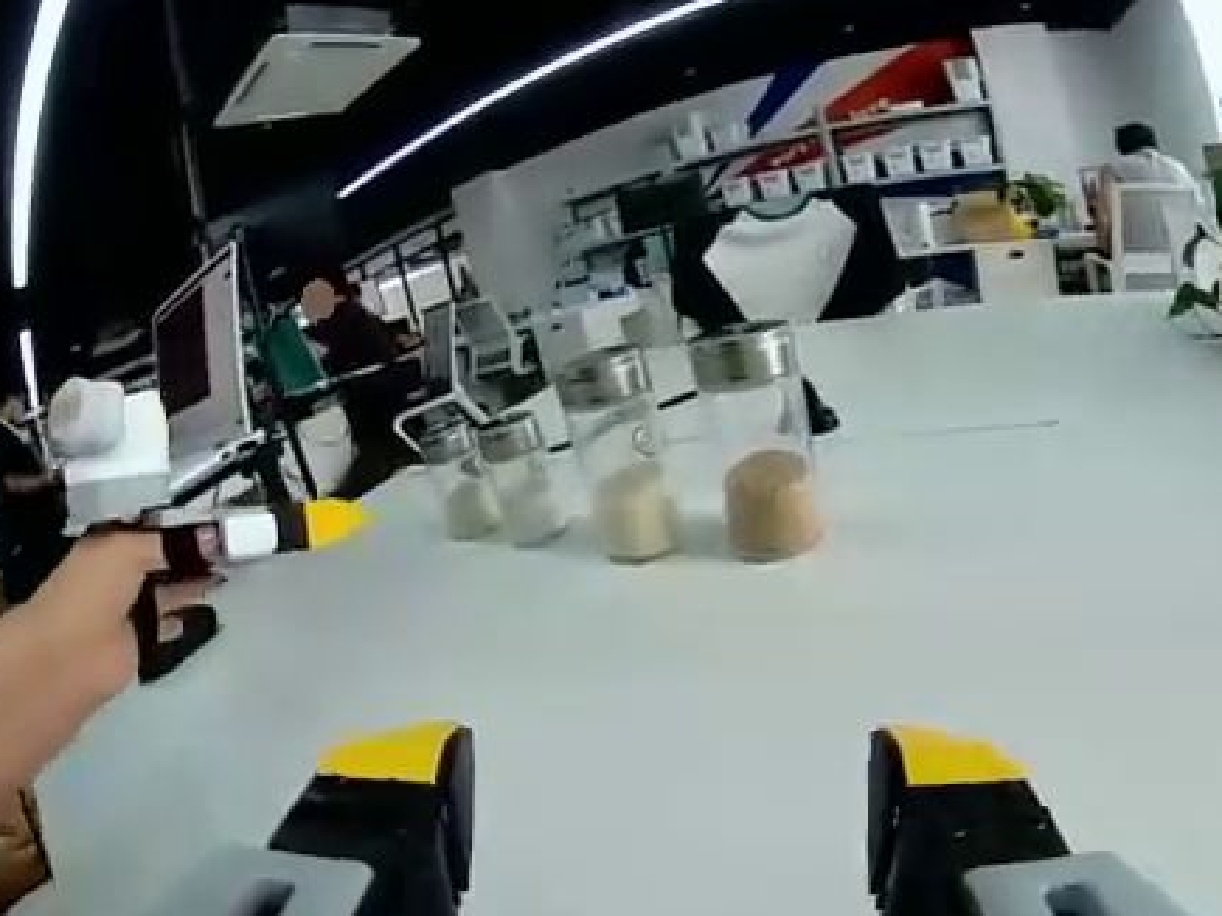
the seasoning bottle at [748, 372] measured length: 12.8 cm
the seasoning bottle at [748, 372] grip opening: 5.0 cm
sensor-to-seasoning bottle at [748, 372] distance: 29.2 cm
